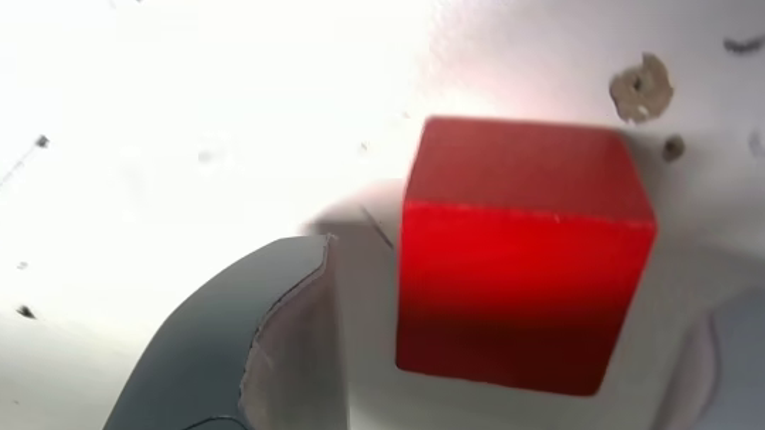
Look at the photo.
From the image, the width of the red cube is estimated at 3.9 centimeters.
